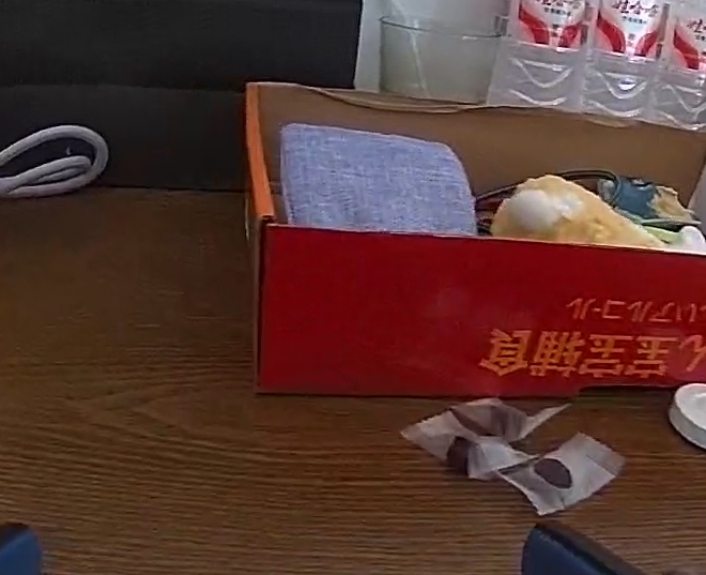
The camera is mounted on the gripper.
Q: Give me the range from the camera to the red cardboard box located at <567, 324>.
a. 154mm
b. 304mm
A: b
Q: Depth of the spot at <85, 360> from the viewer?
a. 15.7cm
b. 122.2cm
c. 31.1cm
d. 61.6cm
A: c
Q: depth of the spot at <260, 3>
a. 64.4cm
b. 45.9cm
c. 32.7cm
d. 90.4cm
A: b
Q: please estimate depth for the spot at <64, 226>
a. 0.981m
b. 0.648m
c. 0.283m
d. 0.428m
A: d
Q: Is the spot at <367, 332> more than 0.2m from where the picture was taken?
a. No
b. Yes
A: b
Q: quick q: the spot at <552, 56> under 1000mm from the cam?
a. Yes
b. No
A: a
